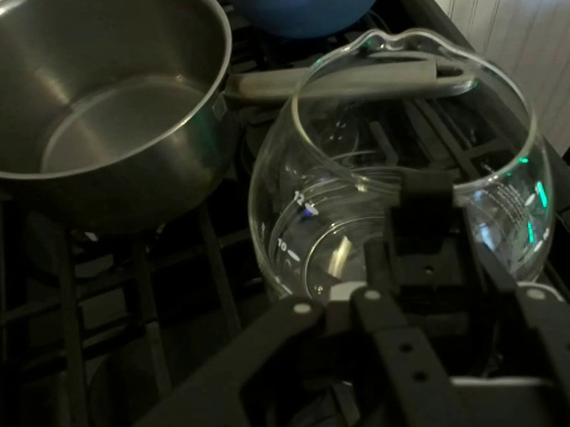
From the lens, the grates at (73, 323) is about 13.3 inches away.
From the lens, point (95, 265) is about 14.7 inches away.
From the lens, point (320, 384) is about 4.7 inches away.
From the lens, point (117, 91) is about 17.2 inches away.
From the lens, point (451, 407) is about 2.9 inches away.
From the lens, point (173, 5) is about 14.9 inches away.
